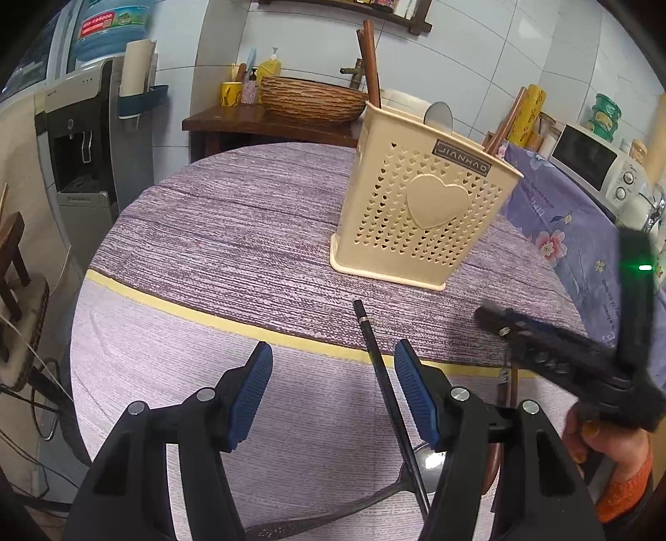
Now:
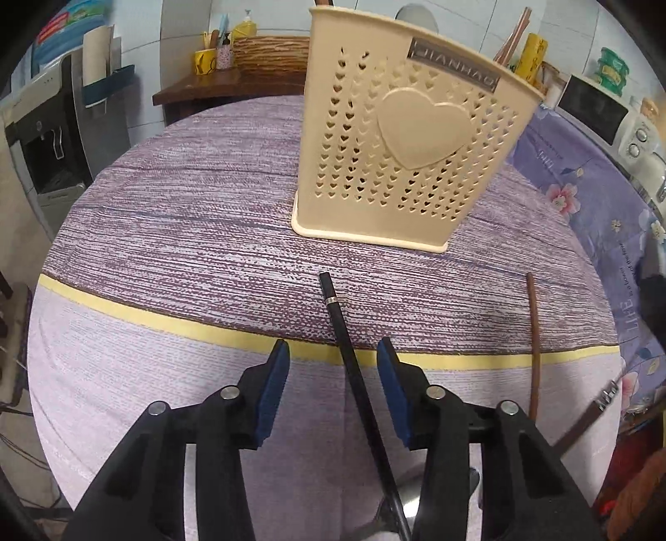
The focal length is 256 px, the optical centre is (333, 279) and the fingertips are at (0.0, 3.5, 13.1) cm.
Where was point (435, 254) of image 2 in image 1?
[435, 291]
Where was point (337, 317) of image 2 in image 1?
[368, 332]
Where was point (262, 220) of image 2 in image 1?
[306, 256]
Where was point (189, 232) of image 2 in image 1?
[247, 258]
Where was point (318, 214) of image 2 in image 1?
[353, 256]
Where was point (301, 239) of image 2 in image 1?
[338, 274]
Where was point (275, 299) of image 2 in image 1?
[322, 316]
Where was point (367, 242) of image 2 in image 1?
[386, 280]
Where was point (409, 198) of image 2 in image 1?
[420, 249]
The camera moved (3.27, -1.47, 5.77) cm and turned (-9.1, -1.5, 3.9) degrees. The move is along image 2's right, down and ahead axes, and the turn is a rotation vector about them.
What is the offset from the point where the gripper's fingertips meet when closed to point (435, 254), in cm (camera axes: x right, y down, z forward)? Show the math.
Same point in image 1: (435, 291)
Lens distortion: too large to triangulate
Estimated depth: about 20.2 cm
Right of the camera: about 8.5 cm
Down from the camera: about -2.1 cm
Offset = (right, down, depth) - fingertips = (8.5, -2.1, 20.2) - (0.0, 3.5, 13.1) = (8.5, -5.6, 7.1) cm
Would closing now pinch that exact spot? no
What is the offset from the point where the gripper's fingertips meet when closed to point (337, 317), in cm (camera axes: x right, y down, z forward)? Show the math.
Same point in image 1: (368, 332)
Lens distortion: small
Without the rotation = (368, 332) rotated by (9.1, 1.5, -3.9) degrees = (376, 288)
Disparity in x = 376 - 337 = 39 px
Pixels from centre = 376 - 333 = 43 px
Depth = (focal length * move right - pixels from centre * move ahead) / disparity = (256 * 3.27 - 43 * 5.77) / 39 = (837.12 - 248.11) / 39 = 589.01 / 39 = 15.1 cm
Right of the camera = (x - centre x) * depth / focal length = (337 - 333) * 15.1 / 256 = 0.2 cm
Down from the camera = (y - centre y) * depth / focal length = (317 - 279) * 15.1 / 256 = 2.2 cm
Offset = (right, down, depth) - fingertips = (0.2, 2.2, 15.1) - (0.0, 3.5, 13.1) = (0.2, -1.3, 2.0) cm
Would closing now pinch that exact spot? no
